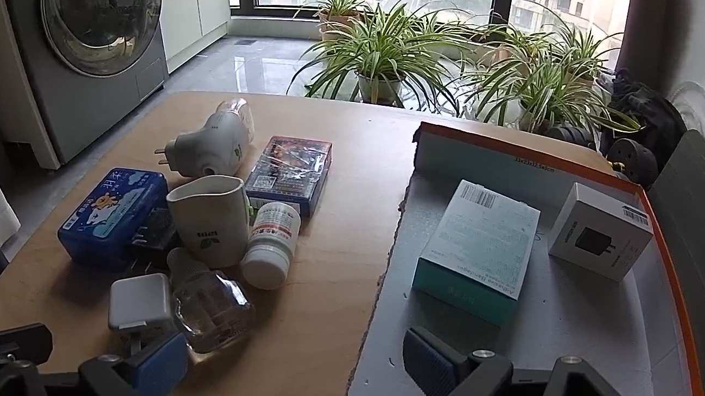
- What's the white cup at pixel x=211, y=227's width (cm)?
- about 5.0 centimetres
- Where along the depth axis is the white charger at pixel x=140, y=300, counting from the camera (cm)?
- about 23.4 centimetres
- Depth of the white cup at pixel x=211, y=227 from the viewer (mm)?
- about 258 millimetres
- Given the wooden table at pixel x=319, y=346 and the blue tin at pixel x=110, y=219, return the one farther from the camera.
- the blue tin
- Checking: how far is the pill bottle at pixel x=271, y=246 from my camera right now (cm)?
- about 26.3 centimetres
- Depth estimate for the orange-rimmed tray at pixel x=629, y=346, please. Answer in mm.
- about 214 millimetres
